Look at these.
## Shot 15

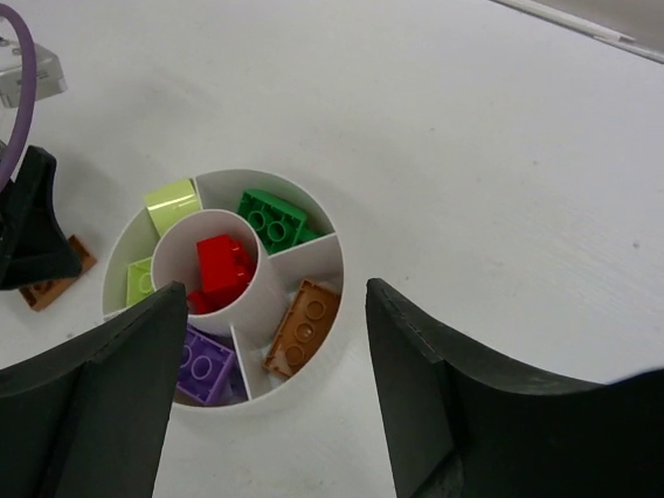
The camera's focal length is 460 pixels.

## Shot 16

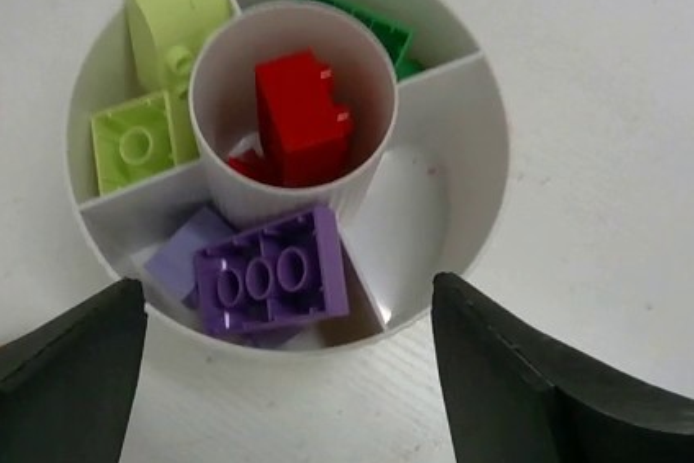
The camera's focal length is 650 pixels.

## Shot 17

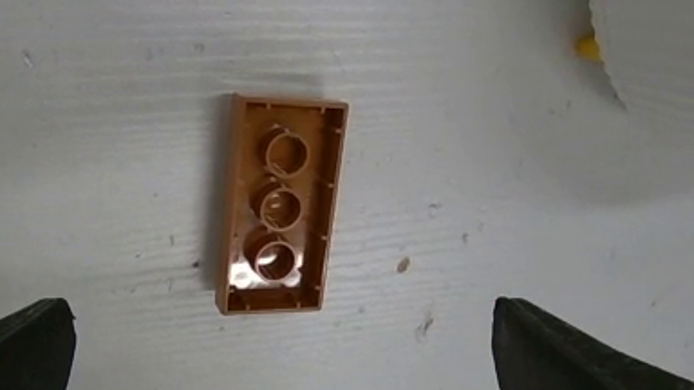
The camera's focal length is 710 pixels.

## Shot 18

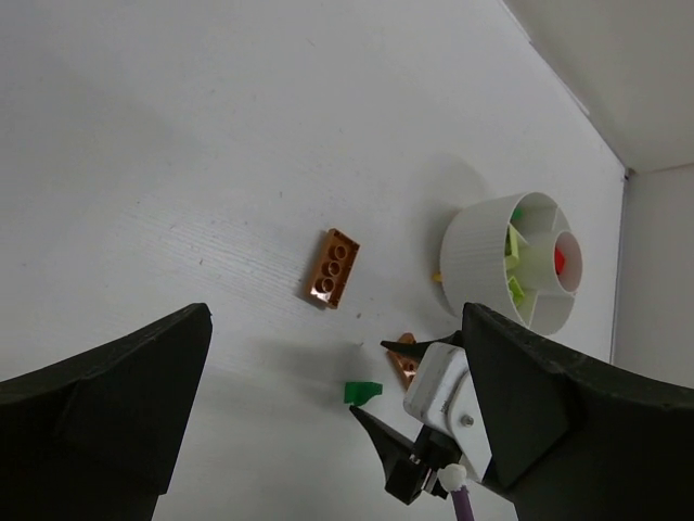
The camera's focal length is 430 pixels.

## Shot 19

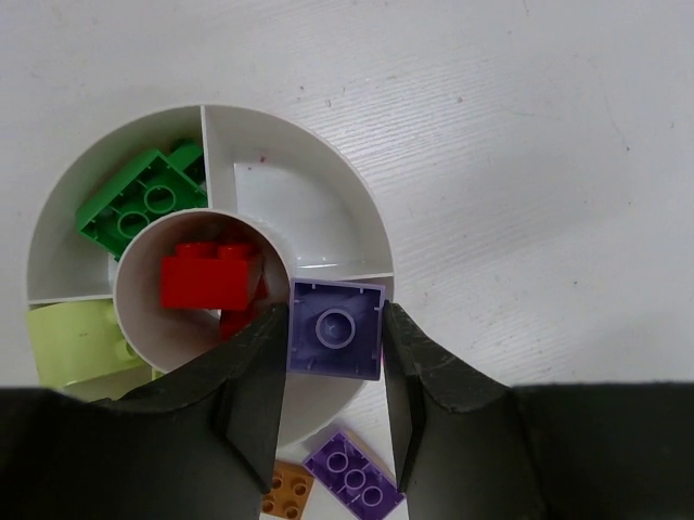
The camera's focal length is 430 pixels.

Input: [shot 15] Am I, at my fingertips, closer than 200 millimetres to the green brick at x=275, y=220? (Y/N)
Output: Y
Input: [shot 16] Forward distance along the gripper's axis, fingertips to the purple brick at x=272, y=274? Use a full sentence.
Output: The remaining forward travel before the fingers are even with the purple brick at x=272, y=274 is 30 millimetres.
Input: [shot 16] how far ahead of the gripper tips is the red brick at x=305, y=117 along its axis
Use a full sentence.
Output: The forward distance from the fingertips along the gripper's pointing direction to the red brick at x=305, y=117 is 67 millimetres.
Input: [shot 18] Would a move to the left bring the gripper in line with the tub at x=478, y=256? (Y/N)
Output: N
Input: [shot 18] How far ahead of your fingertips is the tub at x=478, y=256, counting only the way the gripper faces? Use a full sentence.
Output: In the gripper's forward direction, the gap from the tips to the tub at x=478, y=256 measures 180 millimetres.
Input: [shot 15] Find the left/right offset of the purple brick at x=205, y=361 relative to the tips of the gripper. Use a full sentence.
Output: The arm's lateral step to align the jaws with the purple brick at x=205, y=361 is 44 millimetres to the left.
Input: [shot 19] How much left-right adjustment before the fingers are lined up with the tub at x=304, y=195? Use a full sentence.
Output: The horizontal offset in the image from the tool tip to the tub at x=304, y=195 is 22 millimetres to the left.
